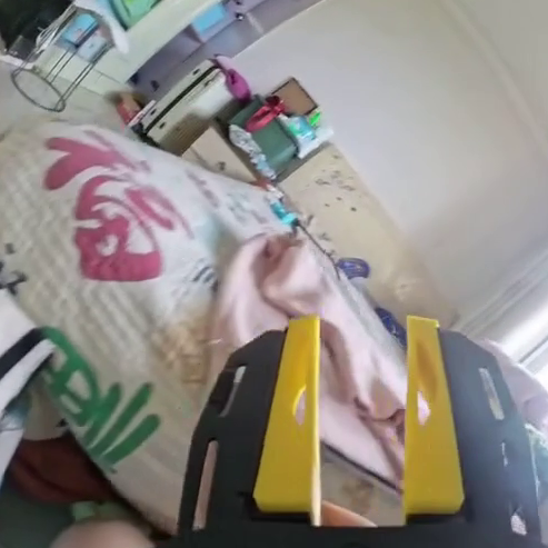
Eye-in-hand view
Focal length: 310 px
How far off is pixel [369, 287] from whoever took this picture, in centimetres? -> About 285.9 centimetres.
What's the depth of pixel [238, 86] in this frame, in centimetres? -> It's 236.2 centimetres away.
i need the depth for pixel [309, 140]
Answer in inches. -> Pixel [309, 140] sits about 102.4 inches away.
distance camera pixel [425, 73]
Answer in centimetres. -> It's roughly 246.0 centimetres from the lens.
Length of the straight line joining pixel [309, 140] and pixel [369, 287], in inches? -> My estimate is 56.9 inches.
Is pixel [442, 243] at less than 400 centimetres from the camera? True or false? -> true
